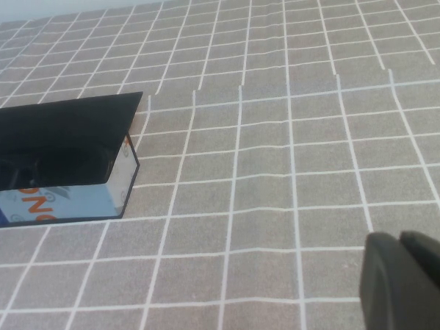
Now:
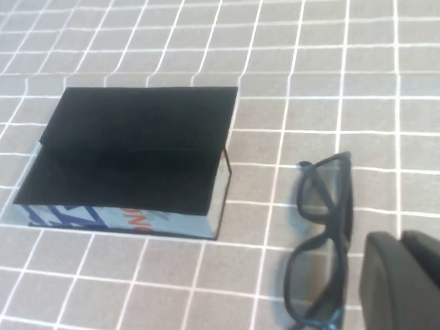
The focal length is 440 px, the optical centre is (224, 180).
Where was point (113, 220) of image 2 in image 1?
[13, 209]
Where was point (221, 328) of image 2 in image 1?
[120, 289]
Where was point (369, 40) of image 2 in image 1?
[264, 64]
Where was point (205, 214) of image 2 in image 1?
[104, 182]
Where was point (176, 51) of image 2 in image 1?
[95, 87]
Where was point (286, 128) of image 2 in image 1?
[193, 128]
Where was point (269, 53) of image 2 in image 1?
[179, 81]
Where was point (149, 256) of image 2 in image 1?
[50, 241]
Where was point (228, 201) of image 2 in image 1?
[134, 187]
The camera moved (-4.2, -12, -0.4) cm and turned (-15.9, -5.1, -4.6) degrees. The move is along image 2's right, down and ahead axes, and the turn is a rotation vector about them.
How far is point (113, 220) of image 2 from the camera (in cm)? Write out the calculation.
Match in image 1: (13, 209)
Lens distortion: small
Without the rotation = (13, 209) rotated by (15.9, 5.1, 4.6) degrees = (58, 71)
Shift in y = 71 - 220 = -149 px
Pixels from centre = 71 - 180 = -109 px
Depth = (focal length * move down - pixels from centre * move ahead) / shift = (440 * (-12) - (-109) * (-0.4)) / (-149) = (-5280 - 43.6) / (-149) = -5323.6 / (-149) = 35.7 cm
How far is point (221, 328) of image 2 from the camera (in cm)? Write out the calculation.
Match in image 1: (120, 289)
Lens distortion: small
Without the rotation = (120, 289) rotated by (15.9, 5.1, 4.6) degrees = (160, 157)
Shift in y = 157 - 328 = -171 px
Pixels from centre = 157 - 180 = -23 px
Depth = (focal length * move down - pixels from centre * move ahead) / shift = (440 * (-12) - (-23) * (-0.4)) / (-171) = (-5280 - 9.2) / (-171) = -5289.2 / (-171) = 30.9 cm
